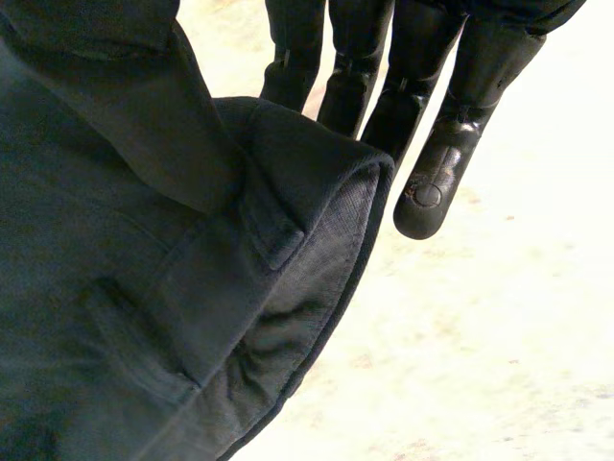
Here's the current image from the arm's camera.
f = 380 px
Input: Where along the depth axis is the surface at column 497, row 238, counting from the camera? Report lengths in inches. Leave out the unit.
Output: 25.3
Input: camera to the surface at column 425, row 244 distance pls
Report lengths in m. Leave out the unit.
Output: 0.657
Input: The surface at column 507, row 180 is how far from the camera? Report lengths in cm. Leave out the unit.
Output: 64.1
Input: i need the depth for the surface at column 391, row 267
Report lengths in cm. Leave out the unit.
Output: 66.5
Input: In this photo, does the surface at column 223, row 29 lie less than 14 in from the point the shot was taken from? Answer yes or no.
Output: no
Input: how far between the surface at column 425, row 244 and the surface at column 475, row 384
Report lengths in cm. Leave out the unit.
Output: 25.5
